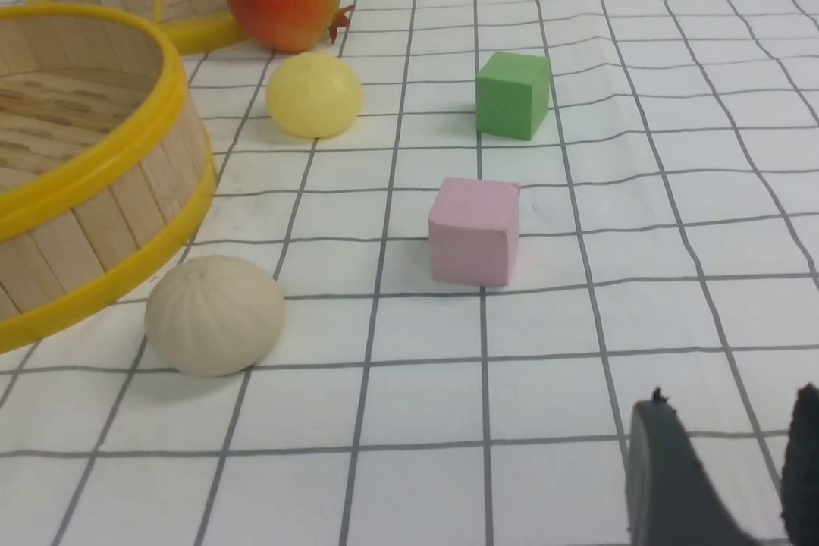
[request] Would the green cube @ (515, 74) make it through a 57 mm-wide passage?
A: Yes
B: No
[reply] A
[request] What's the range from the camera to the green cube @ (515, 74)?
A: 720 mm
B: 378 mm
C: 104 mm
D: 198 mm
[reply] B
